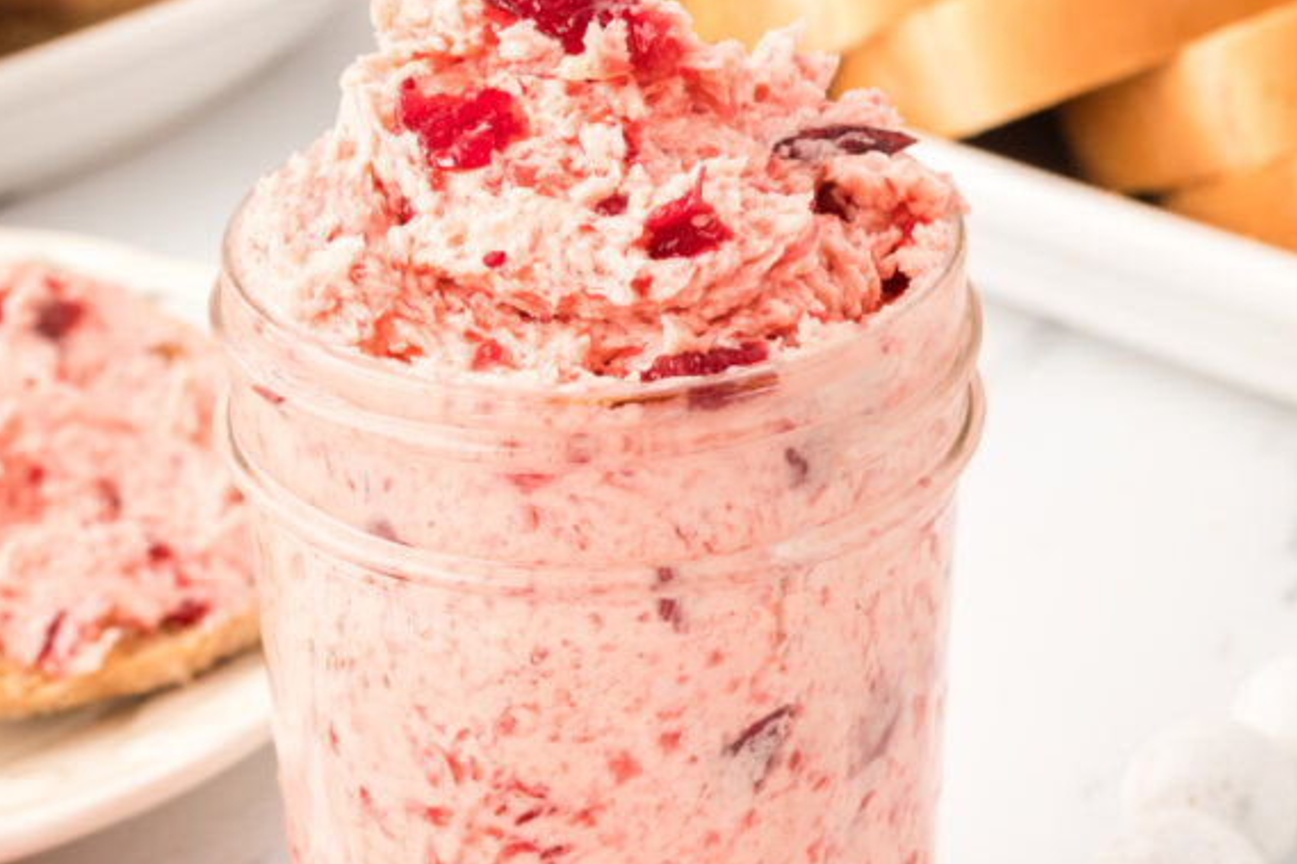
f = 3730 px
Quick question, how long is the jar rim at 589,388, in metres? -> about 0.072 m
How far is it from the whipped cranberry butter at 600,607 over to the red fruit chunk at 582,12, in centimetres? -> about 6.1 cm
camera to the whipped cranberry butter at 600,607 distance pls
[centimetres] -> about 37.4 cm
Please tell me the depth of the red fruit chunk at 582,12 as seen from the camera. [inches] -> about 15.1 in
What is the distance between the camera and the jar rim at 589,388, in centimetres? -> about 36.2 cm
